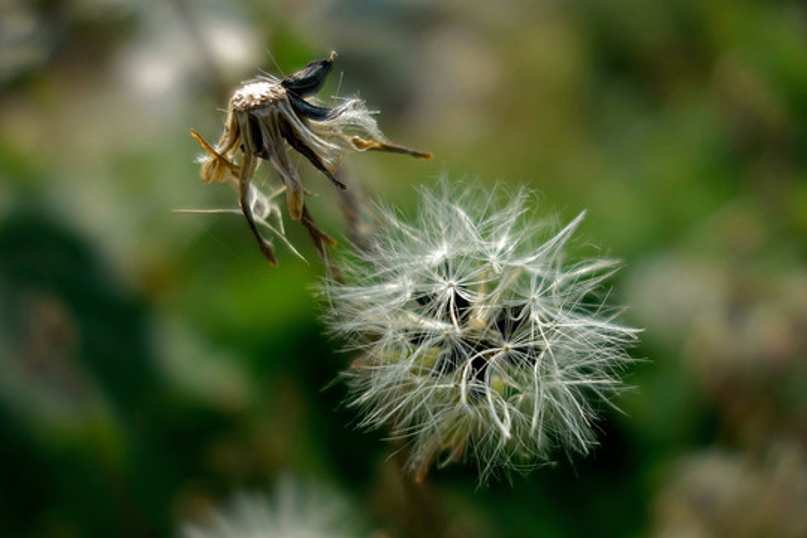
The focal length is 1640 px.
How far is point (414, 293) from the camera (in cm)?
15.9
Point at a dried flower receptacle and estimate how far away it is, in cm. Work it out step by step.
Pixel: (293, 127)
Edges: (203, 175), (368, 112)
Size in pixels = √((368 − 203)² + (175 − 112)²) = 177 px
Physical size ≈ 1.5 cm
Depth = focal length × physical size ÷ size in pixels = 1640 × 1.5 ÷ 177 = 13.9 cm
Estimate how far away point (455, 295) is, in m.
0.158
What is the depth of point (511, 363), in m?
0.155
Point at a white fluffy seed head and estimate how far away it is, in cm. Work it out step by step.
Pixel: (480, 332)
Edges: (360, 251), (594, 416)
Size in pixels = √((594 − 360)² + (416 − 251)²) = 286 px
Physical size ≈ 2.7 cm
Depth = focal length × physical size ÷ size in pixels = 1640 × 2.7 ÷ 286 = 15.5 cm
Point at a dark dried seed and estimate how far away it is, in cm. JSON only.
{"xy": [310, 76], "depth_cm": 14.3}
